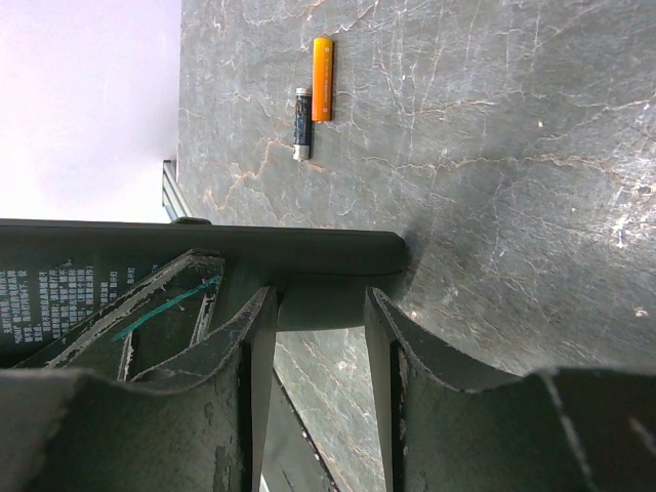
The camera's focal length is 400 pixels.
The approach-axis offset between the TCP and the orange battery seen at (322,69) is 129 millimeters.
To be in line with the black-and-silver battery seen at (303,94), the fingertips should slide 9 millimeters to the left.
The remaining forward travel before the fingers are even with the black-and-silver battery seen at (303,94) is 137 millimeters.
